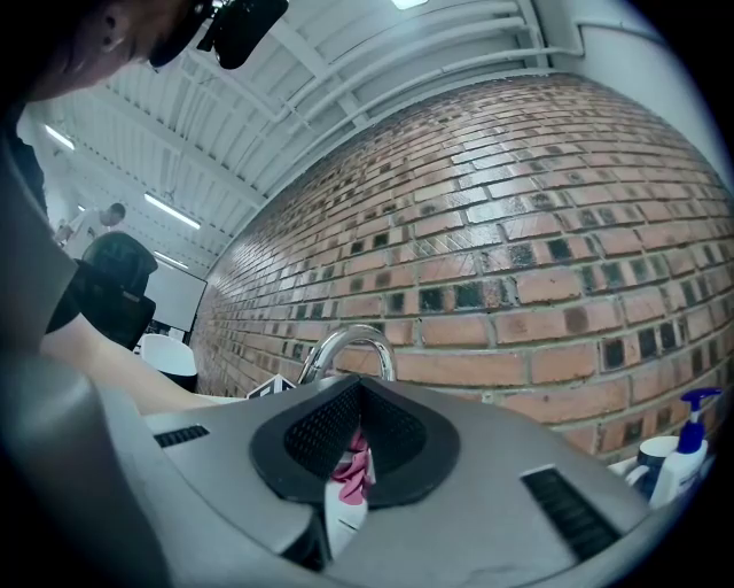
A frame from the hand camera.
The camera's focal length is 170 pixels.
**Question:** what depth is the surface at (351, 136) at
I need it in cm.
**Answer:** 105.0cm

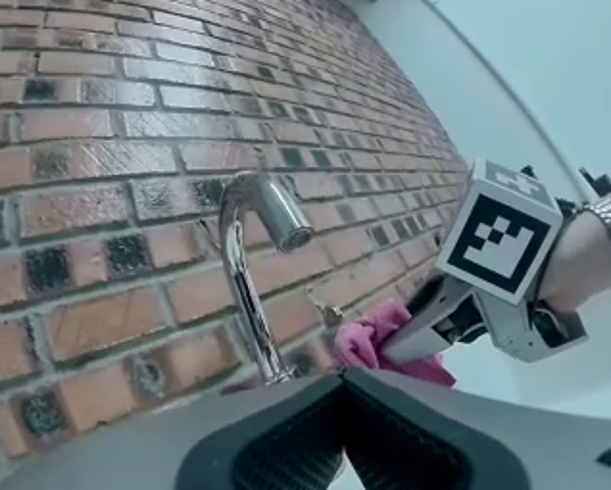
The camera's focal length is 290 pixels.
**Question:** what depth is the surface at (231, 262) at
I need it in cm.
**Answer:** 25.3cm

